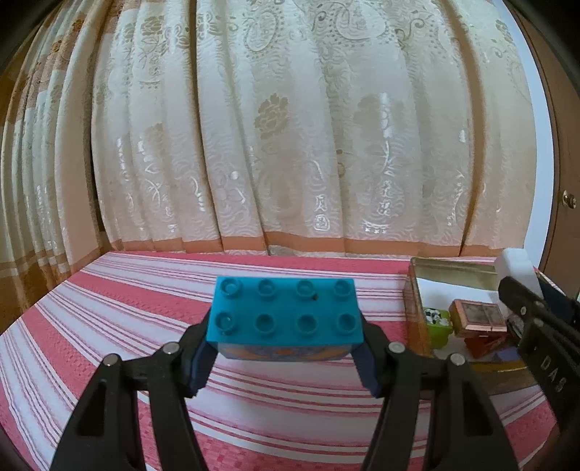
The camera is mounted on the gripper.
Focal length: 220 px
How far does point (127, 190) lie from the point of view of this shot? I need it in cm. Roughly 41.8cm
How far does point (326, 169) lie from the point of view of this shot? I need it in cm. Roughly 34.8cm
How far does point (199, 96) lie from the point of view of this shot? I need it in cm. Roughly 30.5cm
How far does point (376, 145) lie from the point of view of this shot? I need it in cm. Roughly 32.4cm
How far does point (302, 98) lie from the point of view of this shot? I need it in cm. Roughly 29.9cm
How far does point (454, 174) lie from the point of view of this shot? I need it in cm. Roughly 30.9cm
